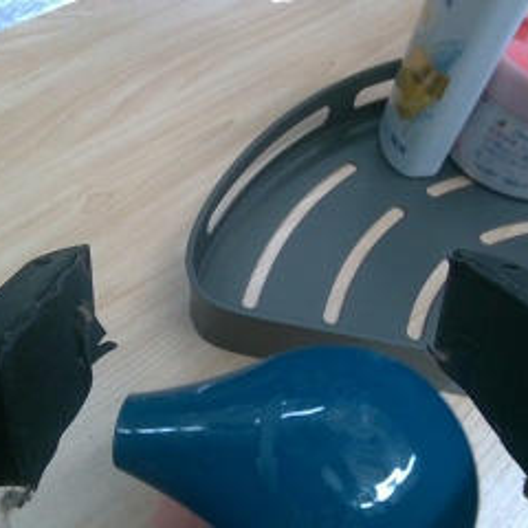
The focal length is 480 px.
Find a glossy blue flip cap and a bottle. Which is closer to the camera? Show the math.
Glossy blue flip cap: pixel (313, 441), depth ≈ 6.2 cm
Bottle: pixel (465, 27), depth ≈ 20.7 cm
Comparison: 6.2 < 20.7
Answer: glossy blue flip cap
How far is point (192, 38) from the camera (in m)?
0.359
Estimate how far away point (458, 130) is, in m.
0.255
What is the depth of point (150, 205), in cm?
27.3
